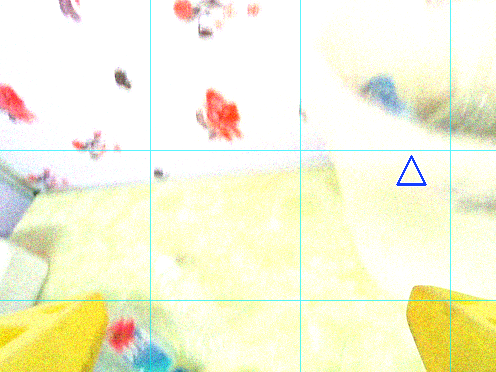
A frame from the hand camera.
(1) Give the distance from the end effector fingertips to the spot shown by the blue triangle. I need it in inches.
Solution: 4.8 inches
